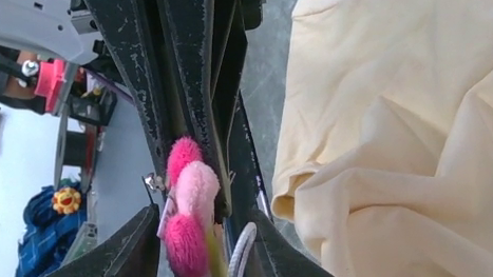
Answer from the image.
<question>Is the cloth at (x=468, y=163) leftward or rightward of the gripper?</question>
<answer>Right</answer>
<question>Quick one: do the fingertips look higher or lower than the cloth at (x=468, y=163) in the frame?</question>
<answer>Lower</answer>
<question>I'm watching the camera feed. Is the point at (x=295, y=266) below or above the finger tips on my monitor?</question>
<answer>Below</answer>
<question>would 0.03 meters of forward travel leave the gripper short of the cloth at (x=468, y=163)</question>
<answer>Yes</answer>
